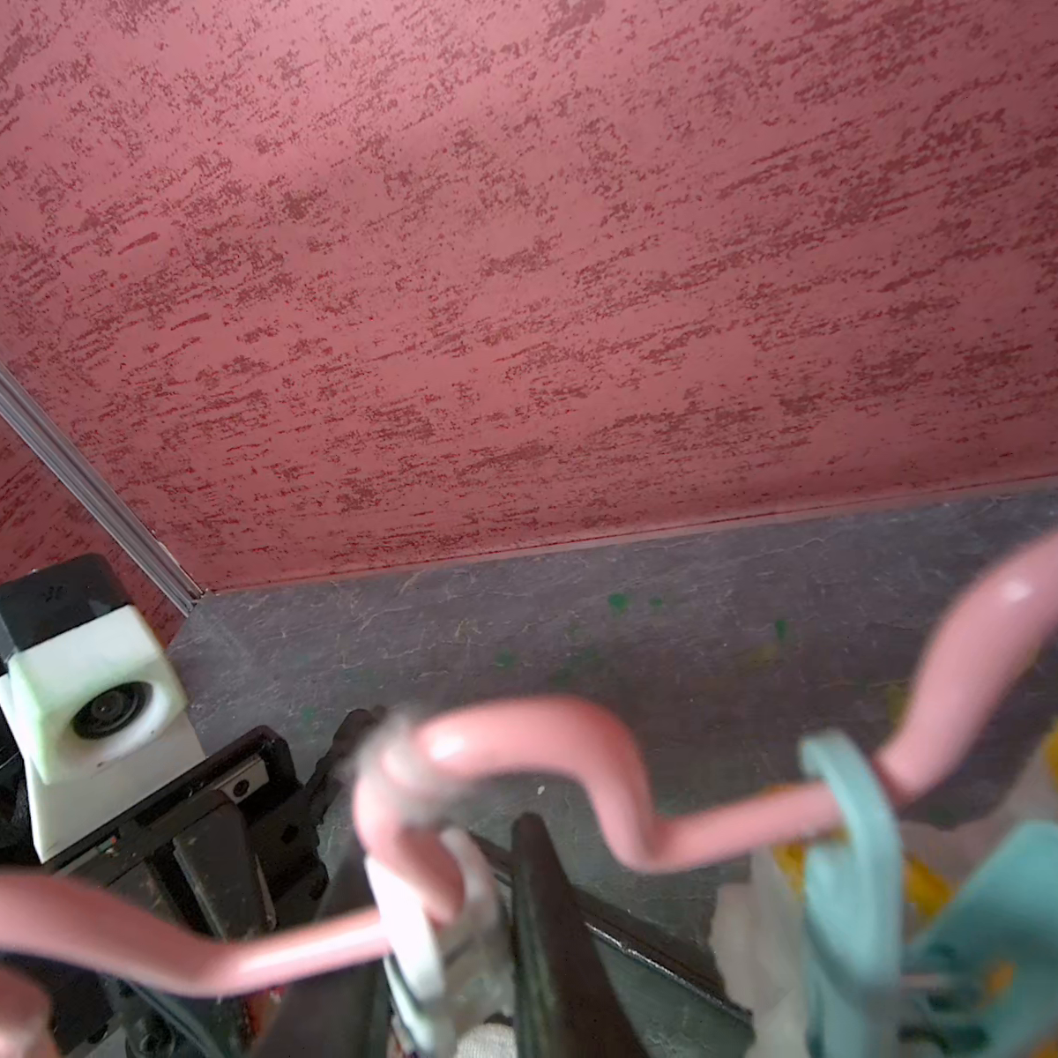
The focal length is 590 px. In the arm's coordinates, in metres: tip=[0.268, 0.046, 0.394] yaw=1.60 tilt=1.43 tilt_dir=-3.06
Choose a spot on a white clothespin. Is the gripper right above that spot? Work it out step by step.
White clothespin: at (421, 931)
Spot straight below the gripper: (456, 856)
Error right in the image ≈ 0.003 m
Error up in the image ≈ -0.018 m
Image right, in the arm's axes = (cos(yaw), sin(yaw)) = (cos(1.60), sin(1.60)) = (-0.029, 1.000)
Image up, in the arm's axes = (-sin(yaw), cos(yaw)) = (-1.000, -0.029)
Move = error right × image right + error up × image up = 0.003 × (-0.029, 1.000) + (-0.018) × (-1.000, -0.029) = (0.018, 0.004) m
Goal = tip + move = (0.268, 0.046) + (0.018, 0.004) = (0.286, 0.050) m
Distance to move = √(0.018² + 0.004²) = 0.018 m
Lined up (within 0.02 m)? 0.018 < 0.02, so yes
